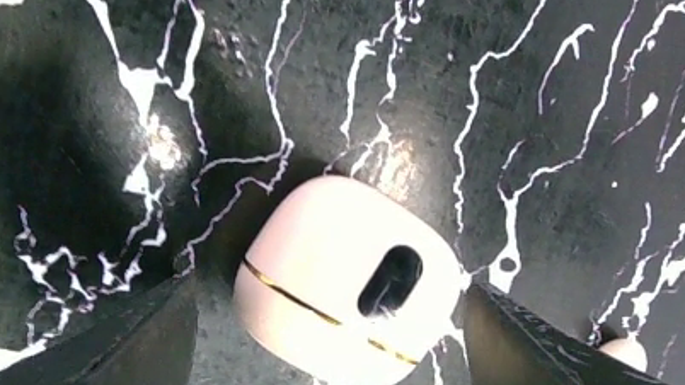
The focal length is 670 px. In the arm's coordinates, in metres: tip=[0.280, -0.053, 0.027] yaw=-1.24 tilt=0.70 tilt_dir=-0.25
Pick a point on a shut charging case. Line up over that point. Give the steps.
Shut charging case: pixel (343, 278)
Spot straight below the gripper: (327, 293)
Gap right in the image ≈ 0.001 m
Gap up in the image ≈ 0.005 m
Image right, in the arm's axes = (cos(yaw), sin(yaw)) = (cos(-1.24), sin(-1.24)) = (0.325, -0.946)
Image up, in the arm's axes = (-sin(yaw), cos(yaw)) = (0.946, 0.325)
Move = gap right × image right + gap up × image up = 0.001 × (0.325, -0.946) + 0.005 × (0.946, 0.325) = (0.005, 0.001) m
Goal = tip + move = (0.280, -0.053) + (0.005, 0.001) = (0.285, -0.052) m
Length of the move = √(0.005² + 0.001²) = 0.005 m
Lined up before moving (within 0.02 m)? 0.005 < 0.02, so yes
